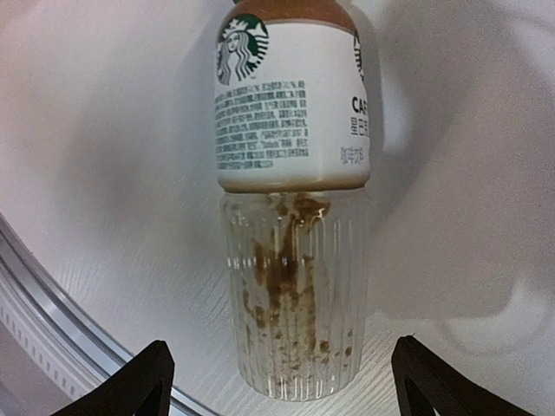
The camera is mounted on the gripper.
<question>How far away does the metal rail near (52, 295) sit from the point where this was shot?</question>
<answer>173 millimetres</answer>
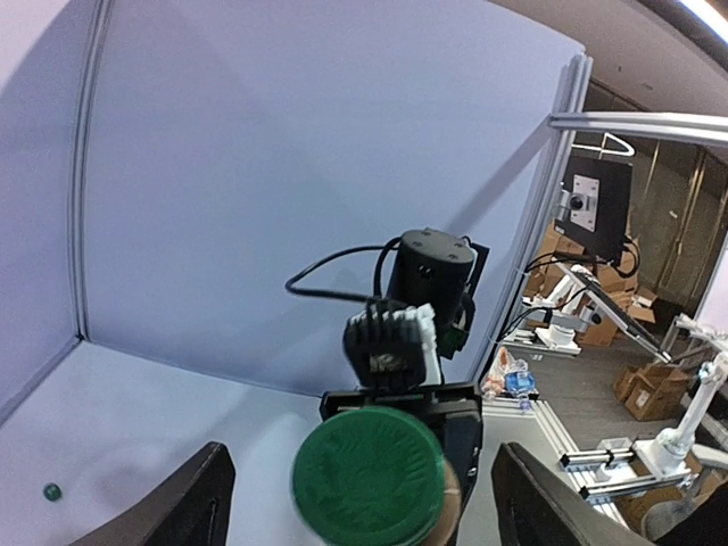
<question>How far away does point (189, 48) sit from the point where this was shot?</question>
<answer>643 millimetres</answer>
